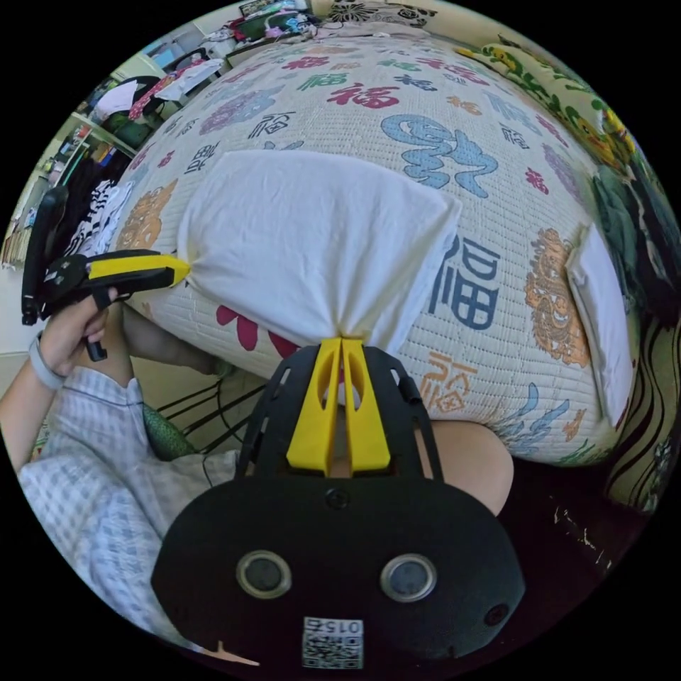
**Say which is nearer to the lens: the spot at pixel column 289, row 211 or the spot at pixel column 229, row 380.**
The spot at pixel column 289, row 211

**Compute the depth of the spot at pixel column 333, row 332 in camera coordinates.**
0.207 metres

**How far away from the viewer does the spot at pixel column 343, row 201 sit?**
0.187 metres

**Please estimate how far the spot at pixel column 333, row 332 lies from the spot at pixel column 452, row 349.**
0.133 metres

**Looking at this photo, what's the depth of the spot at pixel column 443, row 435?**
0.201 metres

**I want to know how far the spot at pixel column 289, row 211 is from the spot at pixel column 459, row 443.**
0.332 metres

**What distance is the spot at pixel column 459, row 443 from the camera at?**
0.187 metres

